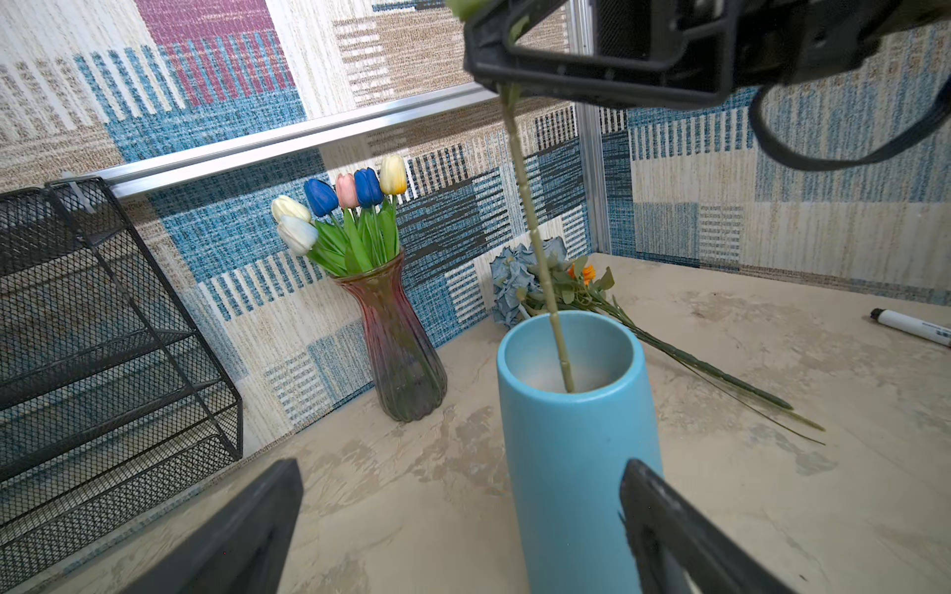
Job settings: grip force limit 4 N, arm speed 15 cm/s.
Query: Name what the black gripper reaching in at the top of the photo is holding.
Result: A green flower stem
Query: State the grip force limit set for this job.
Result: The grip force limit is 4 N.
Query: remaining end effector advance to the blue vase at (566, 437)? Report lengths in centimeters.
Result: 3.9 cm.
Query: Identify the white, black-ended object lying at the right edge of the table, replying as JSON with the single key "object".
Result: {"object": "marker"}
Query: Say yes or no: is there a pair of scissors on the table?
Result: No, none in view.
